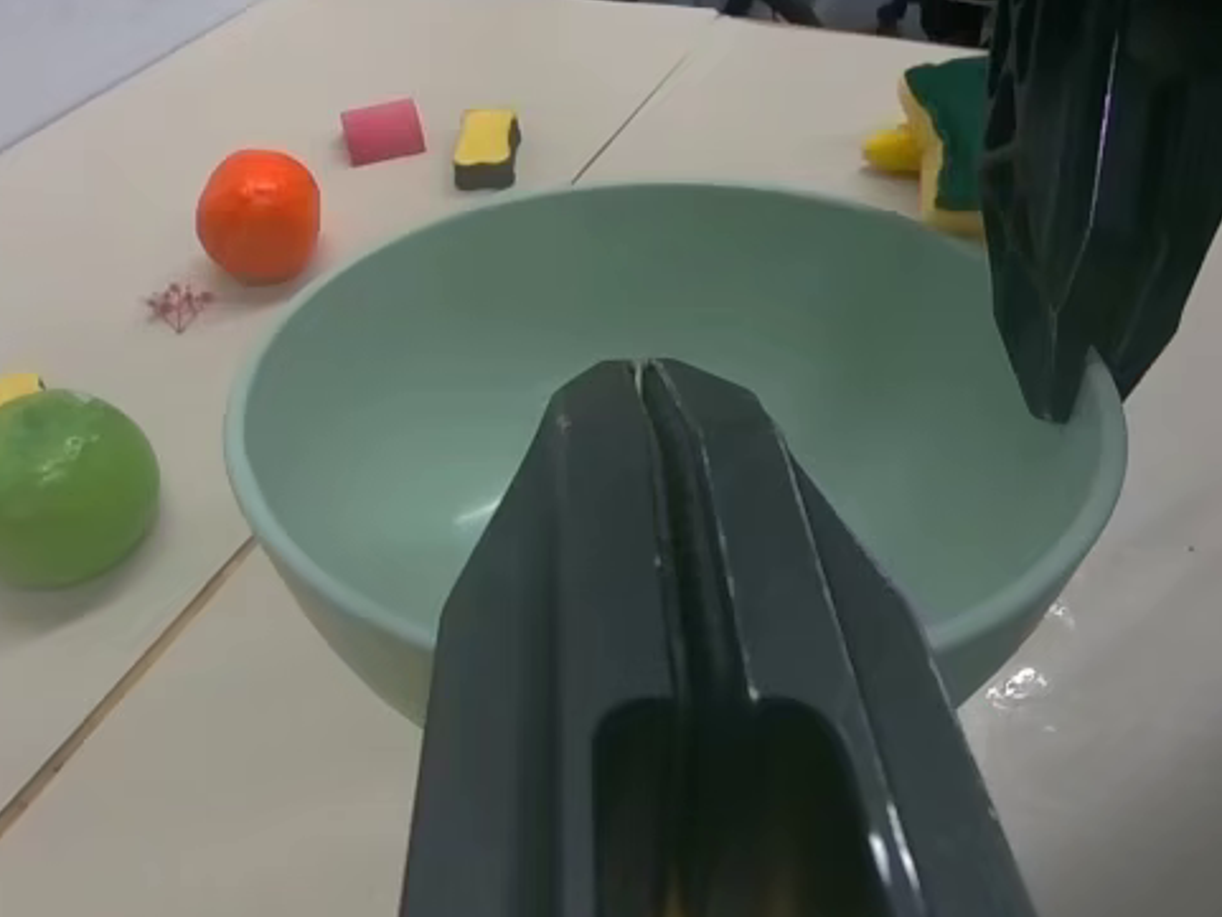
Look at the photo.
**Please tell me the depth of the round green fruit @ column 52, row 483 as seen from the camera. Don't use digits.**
Thirty-four centimetres

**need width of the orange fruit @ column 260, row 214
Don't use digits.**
Six centimetres

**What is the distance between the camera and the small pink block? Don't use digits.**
Sixty-three centimetres

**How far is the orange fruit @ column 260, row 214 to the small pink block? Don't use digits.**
Sixteen centimetres

